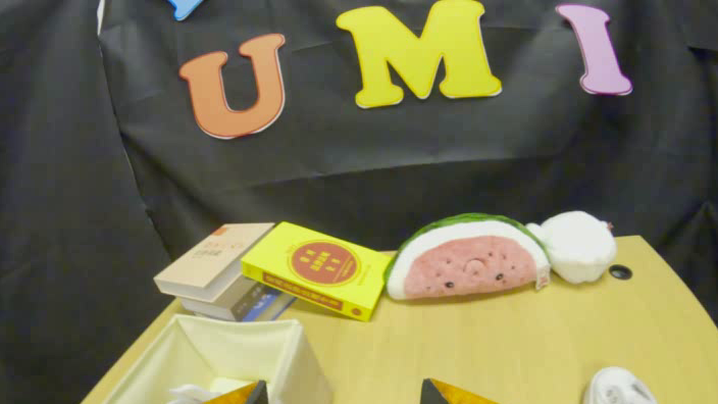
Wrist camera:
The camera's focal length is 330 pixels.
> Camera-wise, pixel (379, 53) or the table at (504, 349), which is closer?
The table at (504, 349).
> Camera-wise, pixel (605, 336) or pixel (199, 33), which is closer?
Pixel (605, 336).
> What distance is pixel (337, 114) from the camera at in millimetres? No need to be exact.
795 mm.
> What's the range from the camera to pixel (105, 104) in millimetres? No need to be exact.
779 mm.
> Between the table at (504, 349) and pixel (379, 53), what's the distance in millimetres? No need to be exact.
751 mm.
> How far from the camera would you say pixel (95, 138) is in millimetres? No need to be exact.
758 mm.
